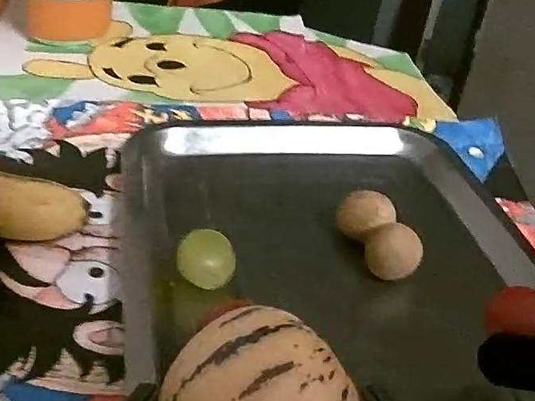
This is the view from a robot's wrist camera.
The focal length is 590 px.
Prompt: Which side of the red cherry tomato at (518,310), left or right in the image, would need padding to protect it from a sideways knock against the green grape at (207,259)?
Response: left

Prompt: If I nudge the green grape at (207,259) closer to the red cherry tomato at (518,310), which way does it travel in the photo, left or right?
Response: right

